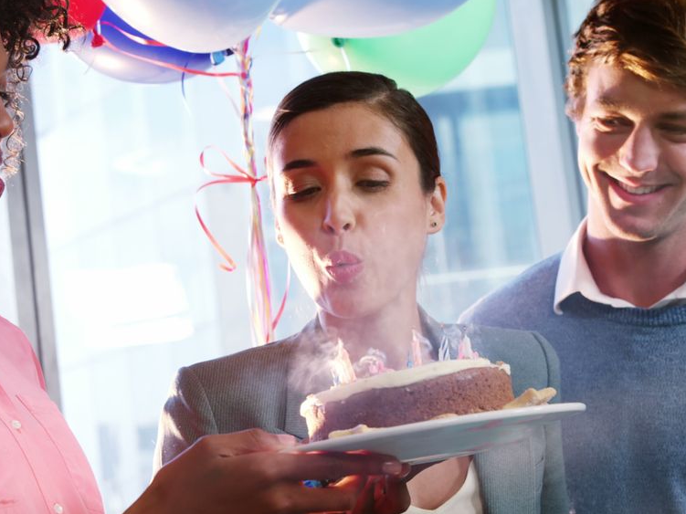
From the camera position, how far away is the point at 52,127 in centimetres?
460

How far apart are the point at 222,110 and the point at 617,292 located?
9.32 ft

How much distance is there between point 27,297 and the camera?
160 inches

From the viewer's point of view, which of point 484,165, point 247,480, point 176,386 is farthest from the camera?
point 484,165

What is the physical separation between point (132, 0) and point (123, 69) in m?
0.55

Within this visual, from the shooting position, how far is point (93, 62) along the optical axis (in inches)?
100

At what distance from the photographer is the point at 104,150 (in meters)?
4.73

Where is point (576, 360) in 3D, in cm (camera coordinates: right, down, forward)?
(54, 24, 223)

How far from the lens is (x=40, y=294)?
13.4ft

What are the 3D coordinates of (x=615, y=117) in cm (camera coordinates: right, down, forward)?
(63, -32, 223)

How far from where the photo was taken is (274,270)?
4.47 metres

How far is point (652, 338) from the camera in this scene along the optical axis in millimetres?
2218

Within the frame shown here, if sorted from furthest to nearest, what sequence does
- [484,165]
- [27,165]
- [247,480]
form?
1. [484,165]
2. [27,165]
3. [247,480]

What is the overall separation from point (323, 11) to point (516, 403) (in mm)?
1242

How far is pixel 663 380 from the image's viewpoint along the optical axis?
2.17m

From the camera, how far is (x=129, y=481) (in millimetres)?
4517

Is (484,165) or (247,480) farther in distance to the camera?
(484,165)

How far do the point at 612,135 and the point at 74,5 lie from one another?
1302 mm

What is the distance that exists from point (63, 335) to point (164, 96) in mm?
1297

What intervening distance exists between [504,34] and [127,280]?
227cm

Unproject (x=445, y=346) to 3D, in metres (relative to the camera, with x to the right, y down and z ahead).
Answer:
(0.21, 0.18, 1.98)

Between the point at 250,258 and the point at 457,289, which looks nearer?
the point at 250,258

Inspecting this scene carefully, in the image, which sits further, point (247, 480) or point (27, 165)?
point (27, 165)
